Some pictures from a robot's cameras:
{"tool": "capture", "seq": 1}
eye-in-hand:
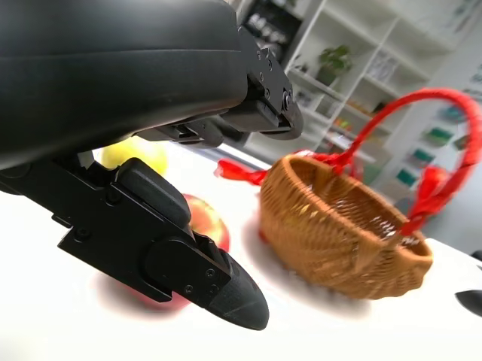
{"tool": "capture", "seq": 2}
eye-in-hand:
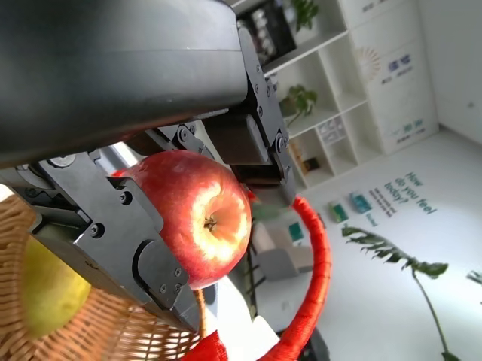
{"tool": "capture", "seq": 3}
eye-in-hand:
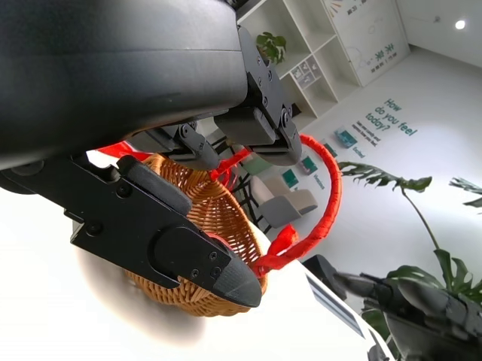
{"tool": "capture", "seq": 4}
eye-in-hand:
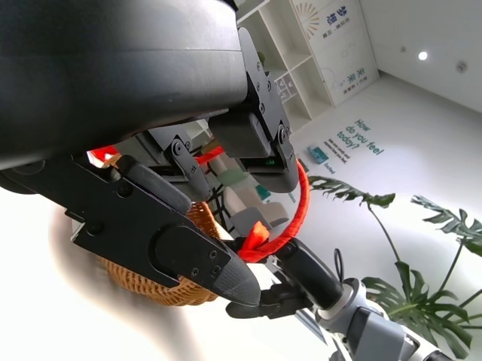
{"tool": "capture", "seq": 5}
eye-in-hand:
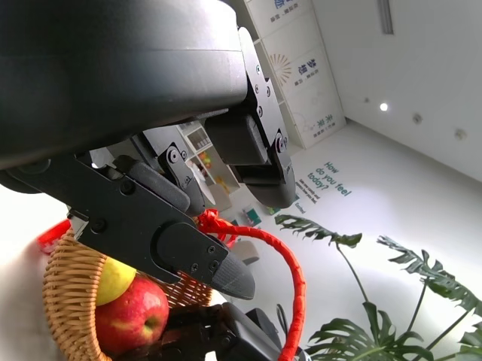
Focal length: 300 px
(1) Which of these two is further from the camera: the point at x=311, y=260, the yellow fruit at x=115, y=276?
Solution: The point at x=311, y=260.
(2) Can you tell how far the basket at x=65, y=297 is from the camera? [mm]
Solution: 243 millimetres.
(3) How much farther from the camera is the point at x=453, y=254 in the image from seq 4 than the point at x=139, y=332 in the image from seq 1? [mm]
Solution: 2103 millimetres.
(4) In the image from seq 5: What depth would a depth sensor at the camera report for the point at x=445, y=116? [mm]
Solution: 2645 millimetres.
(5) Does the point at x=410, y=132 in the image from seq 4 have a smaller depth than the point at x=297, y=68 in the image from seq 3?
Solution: Yes.
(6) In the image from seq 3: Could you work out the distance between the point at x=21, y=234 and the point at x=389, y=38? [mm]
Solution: 4306 millimetres.
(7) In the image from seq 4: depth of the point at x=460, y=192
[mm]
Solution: 2518 millimetres.
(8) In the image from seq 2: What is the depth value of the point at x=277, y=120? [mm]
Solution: 141 millimetres.
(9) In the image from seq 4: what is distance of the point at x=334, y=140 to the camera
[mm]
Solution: 3724 millimetres.
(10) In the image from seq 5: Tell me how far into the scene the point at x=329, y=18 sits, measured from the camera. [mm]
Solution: 3365 millimetres.
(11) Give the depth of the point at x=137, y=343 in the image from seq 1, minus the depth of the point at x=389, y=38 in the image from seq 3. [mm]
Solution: -3454 millimetres.
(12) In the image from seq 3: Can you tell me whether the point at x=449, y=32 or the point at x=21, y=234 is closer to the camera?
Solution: The point at x=21, y=234.
